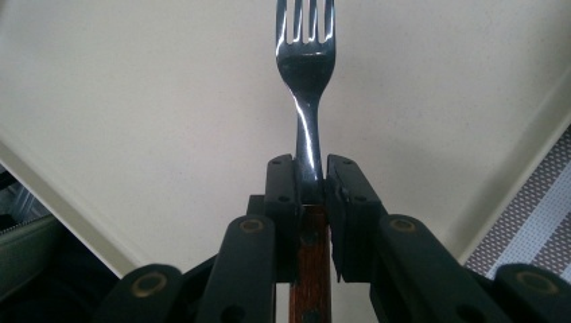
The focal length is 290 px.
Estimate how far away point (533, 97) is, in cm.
13.3
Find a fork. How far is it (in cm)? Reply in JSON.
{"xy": [303, 58], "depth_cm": 9.3}
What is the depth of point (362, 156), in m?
0.155
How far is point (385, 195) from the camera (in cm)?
15.2
